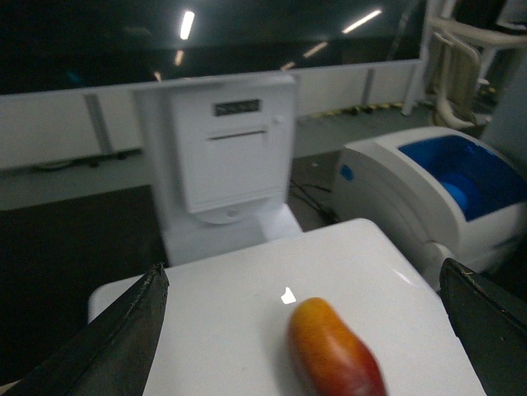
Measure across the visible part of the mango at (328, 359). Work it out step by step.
True span ~ 5.3 cm
Edge pixels: (306, 376), (359, 338)
Span in the image = sqrt((359 - 306)**2 + (376 - 338)**2) = 65 px
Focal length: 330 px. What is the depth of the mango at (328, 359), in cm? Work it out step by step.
Distance from the camera = focal length * true span / span in the image = 330 * 5.3 / 65 = 26.9 cm
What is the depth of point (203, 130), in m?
0.322
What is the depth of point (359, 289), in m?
0.363
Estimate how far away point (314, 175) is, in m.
0.618
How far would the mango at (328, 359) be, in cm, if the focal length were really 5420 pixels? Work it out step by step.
Distance from the camera = focal length * true span / span in the image = 5420 * 5.3 / 65 = 441.9 cm
